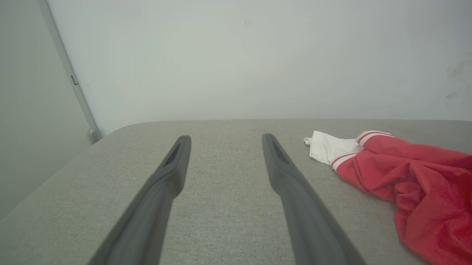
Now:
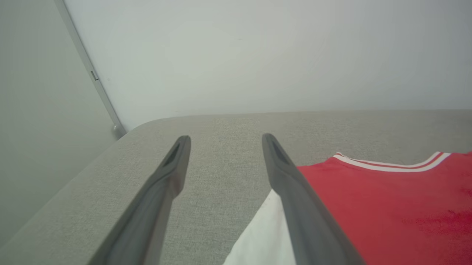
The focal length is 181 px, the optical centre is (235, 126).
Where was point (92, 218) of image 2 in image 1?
[78, 203]
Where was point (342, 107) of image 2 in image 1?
[303, 117]
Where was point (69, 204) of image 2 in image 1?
[54, 193]
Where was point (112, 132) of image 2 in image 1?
[88, 136]
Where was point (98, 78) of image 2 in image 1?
[77, 83]
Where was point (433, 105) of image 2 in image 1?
[377, 117]
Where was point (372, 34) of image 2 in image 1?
[325, 57]
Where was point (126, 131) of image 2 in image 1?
[102, 136]
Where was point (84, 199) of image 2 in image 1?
[69, 189]
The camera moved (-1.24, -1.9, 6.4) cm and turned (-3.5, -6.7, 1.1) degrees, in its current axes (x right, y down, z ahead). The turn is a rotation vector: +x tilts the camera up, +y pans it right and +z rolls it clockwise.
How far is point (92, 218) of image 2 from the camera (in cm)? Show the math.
Same point in image 1: (78, 203)
Lens distortion: too large to triangulate
Depth: about 23.4 cm
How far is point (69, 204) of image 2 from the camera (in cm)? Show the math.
Same point in image 1: (54, 193)
Lens distortion: too large to triangulate
Depth: about 26.3 cm
